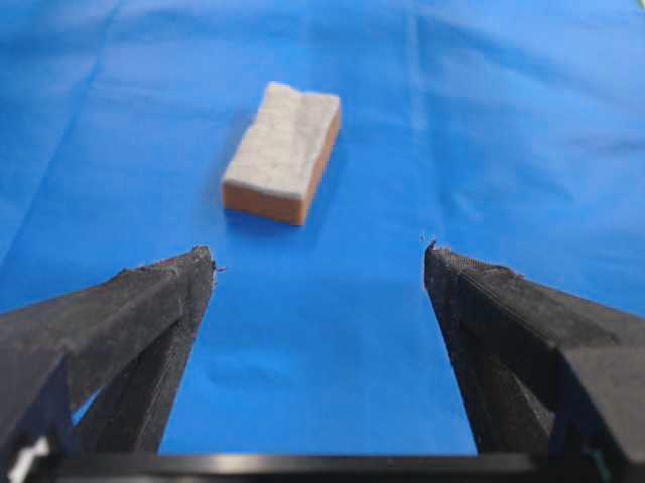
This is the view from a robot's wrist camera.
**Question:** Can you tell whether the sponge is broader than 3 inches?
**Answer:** nope

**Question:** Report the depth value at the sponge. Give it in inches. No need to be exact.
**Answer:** about 17 inches

